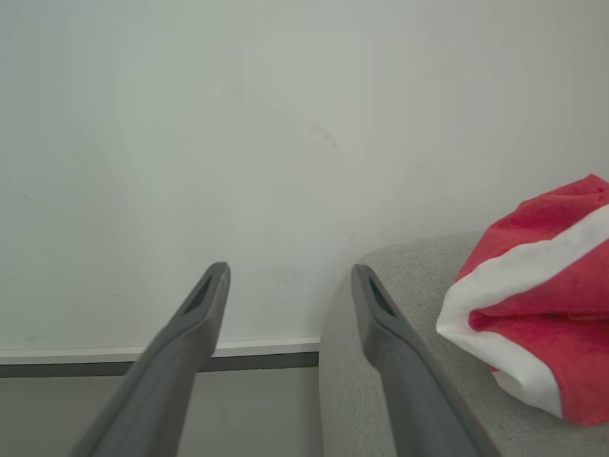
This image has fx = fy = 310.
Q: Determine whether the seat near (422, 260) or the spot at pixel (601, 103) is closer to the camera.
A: The seat near (422, 260) is nearer the lens.
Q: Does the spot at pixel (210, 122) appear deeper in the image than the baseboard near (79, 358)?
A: No
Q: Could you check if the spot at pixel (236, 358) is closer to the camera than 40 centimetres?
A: No
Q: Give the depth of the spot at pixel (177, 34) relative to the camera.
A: Looks like 35.6 centimetres.
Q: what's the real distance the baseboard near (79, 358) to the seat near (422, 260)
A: The distance is about 62.1 centimetres.
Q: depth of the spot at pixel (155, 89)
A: Somewhere near 37.7 centimetres.
